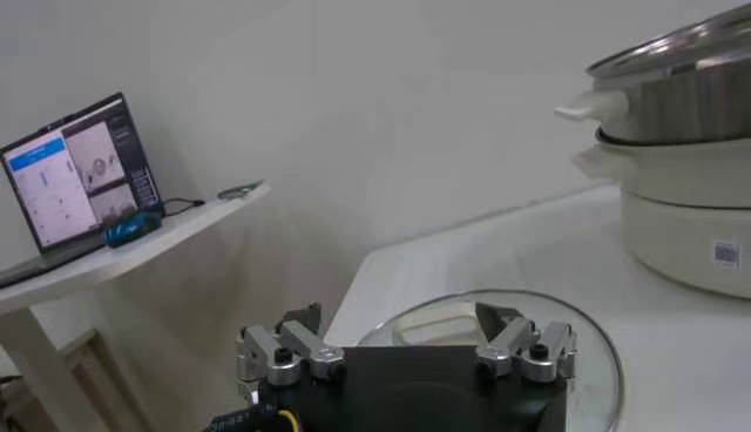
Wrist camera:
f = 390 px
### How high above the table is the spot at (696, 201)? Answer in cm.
It's 9.4 cm up.

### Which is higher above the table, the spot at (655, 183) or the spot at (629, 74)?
It's the spot at (629, 74).

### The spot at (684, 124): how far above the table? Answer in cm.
It's 16.1 cm up.

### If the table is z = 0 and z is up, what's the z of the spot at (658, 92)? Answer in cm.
Its height is 19.0 cm.

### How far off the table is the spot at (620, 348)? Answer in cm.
Its height is 0.0 cm.

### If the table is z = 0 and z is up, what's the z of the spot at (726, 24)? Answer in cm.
It's 20.3 cm up.

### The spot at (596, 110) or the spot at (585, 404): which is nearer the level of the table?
It's the spot at (585, 404).

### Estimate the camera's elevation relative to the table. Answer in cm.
It's 25.8 cm up.

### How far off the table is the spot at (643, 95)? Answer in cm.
It's 18.9 cm up.

